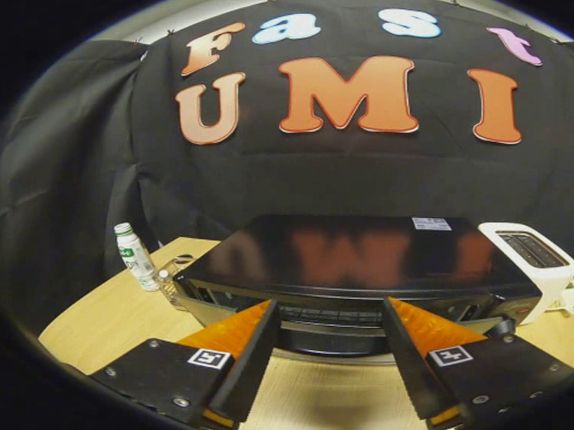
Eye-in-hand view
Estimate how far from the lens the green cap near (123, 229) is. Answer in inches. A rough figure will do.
approx. 17 inches
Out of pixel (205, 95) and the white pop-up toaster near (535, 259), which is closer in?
the white pop-up toaster near (535, 259)
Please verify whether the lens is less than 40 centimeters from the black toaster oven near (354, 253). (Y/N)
Y
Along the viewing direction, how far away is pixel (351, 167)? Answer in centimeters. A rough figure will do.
approx. 64 centimeters
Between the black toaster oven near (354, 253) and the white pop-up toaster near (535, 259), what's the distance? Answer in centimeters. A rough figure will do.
approx. 29 centimeters
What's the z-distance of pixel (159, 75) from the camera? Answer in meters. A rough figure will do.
approx. 0.76 meters
